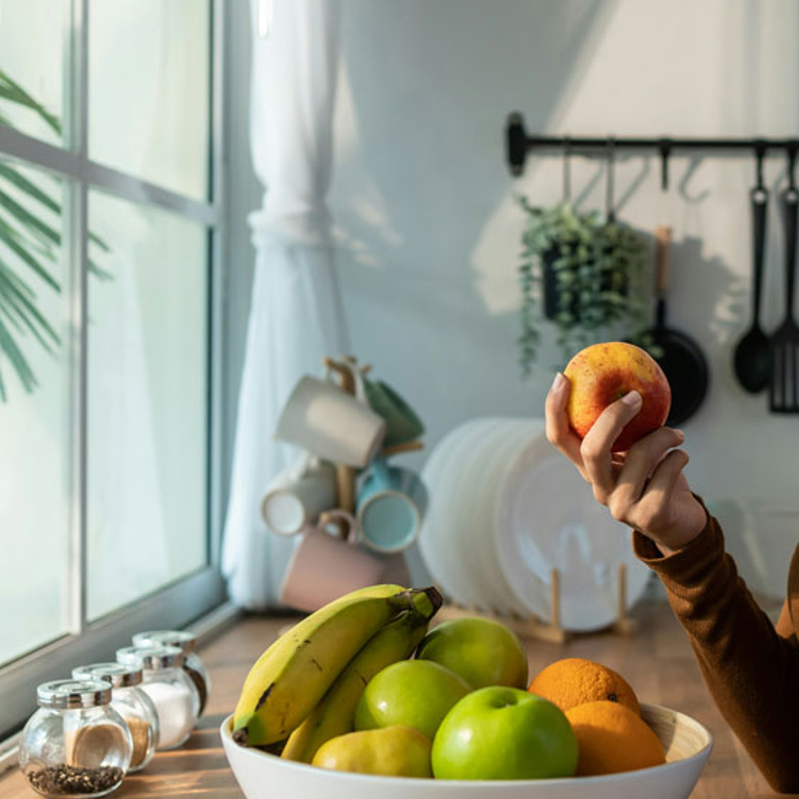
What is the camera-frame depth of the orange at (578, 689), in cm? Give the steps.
Opposite edges: (528, 687), (633, 690)
Real span parallel to the image plane: about 7.7 cm
Span in the image = sqrt((633 - 528)^2 + (690 - 687)^2) = 105 px
Focal length: about 1250 px
Distance = focal length * real span / span in the image = 1250 * 7.7 / 105 = 91.7 cm
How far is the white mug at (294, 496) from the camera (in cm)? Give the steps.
Opposite edges: (263, 521), (335, 469)
Real span parallel to the image plane: about 12.6 cm
Span in the image = sqrt((335 - 263)^2 + (521 - 469)^2) = 89 px
Distance = focal length * real span / span in the image = 1250 * 12.6 / 89 = 177.0 cm
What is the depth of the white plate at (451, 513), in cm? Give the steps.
Opposite edges: (468, 421), (460, 606)
Real span parallel to the image plane: about 28.9 cm
Span in the image = sqrt((468 - 460)^2 + (606 - 421)^2) = 185 px
Distance = focal length * real span / span in the image = 1250 * 28.9 / 185 = 195.3 cm
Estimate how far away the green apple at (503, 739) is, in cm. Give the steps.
Opposite edges: (431, 745), (578, 745)
Real span parallel to the image plane: about 8.8 cm
Span in the image = 578 - 431 = 147 px
Distance = focal length * real span / span in the image = 1250 * 8.8 / 147 = 74.8 cm
